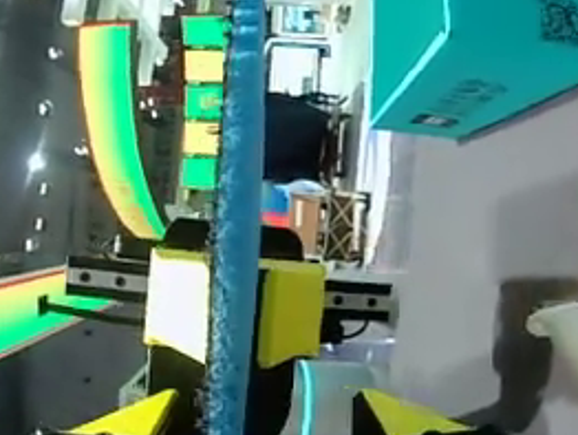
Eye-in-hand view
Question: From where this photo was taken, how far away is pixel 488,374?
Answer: 47.7 centimeters.

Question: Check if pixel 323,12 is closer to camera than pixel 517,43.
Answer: No.

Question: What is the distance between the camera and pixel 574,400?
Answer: 30.2 centimeters.

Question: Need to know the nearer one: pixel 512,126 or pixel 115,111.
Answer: Pixel 512,126.

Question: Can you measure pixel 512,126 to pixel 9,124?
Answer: 706.4 centimeters.

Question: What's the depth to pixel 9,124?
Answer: 591.0 centimeters.

